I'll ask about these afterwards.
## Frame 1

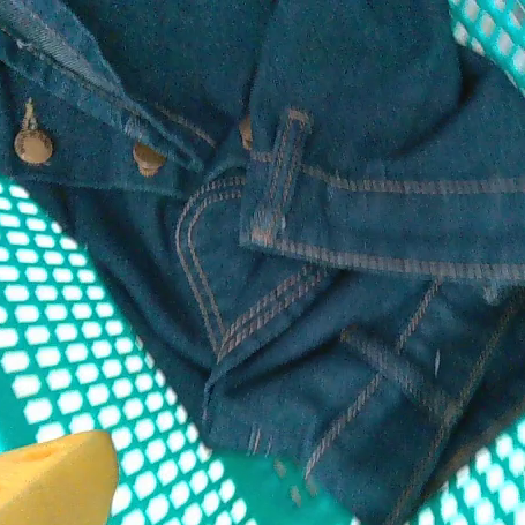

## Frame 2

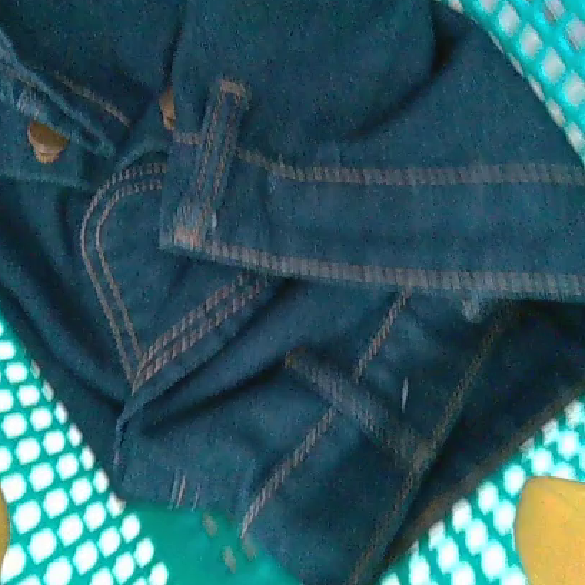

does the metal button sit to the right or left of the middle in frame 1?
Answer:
left
